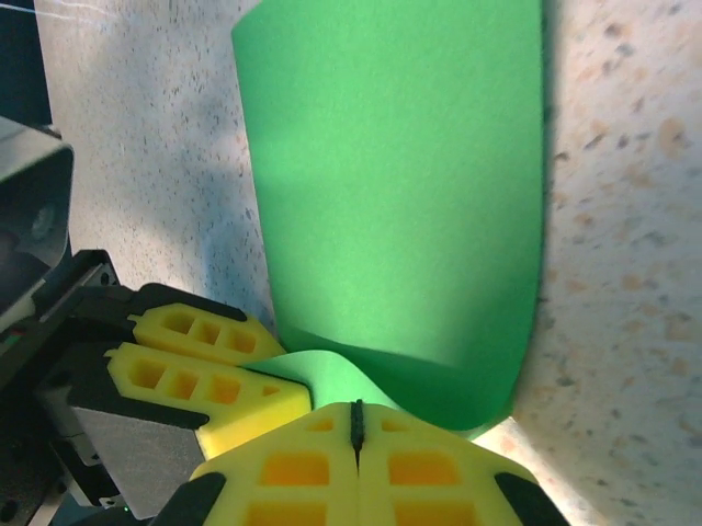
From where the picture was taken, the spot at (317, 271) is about 13.7cm away.
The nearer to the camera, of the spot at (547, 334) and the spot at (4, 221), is the spot at (547, 334).
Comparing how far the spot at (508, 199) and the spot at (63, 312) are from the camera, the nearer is the spot at (508, 199).
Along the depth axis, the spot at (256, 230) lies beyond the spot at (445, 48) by 7.9cm.
